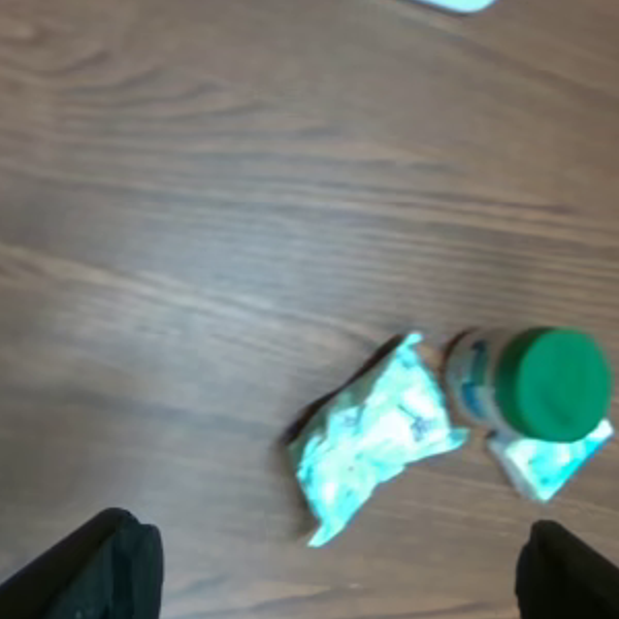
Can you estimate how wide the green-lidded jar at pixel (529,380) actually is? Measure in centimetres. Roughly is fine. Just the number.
6
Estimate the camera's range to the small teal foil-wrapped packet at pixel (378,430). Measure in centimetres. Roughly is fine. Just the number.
40
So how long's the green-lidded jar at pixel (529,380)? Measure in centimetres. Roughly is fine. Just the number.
10
